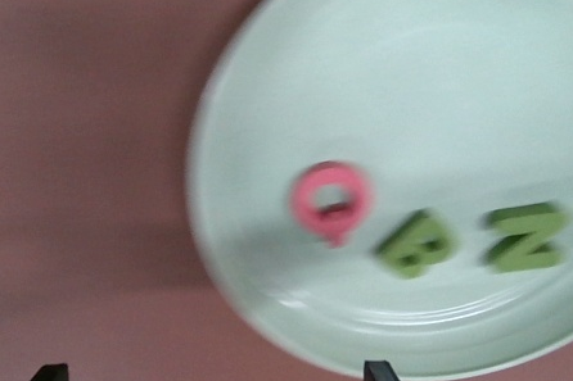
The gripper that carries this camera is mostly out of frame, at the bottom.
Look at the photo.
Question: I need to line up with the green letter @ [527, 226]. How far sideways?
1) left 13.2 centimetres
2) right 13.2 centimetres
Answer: 2

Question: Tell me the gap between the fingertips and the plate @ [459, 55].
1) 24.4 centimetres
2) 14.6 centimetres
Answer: 2

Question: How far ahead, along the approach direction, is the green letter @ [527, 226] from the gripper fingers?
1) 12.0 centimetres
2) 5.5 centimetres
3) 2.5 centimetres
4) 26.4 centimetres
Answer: 2

